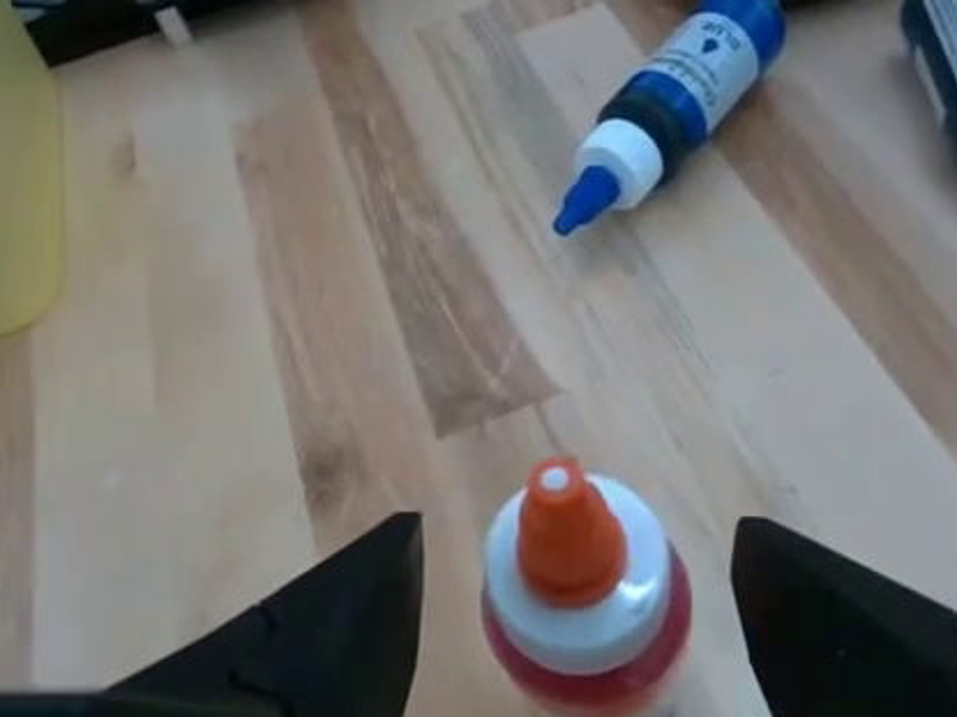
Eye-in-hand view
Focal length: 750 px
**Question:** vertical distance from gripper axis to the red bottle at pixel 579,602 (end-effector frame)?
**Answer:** down by 0.3 cm

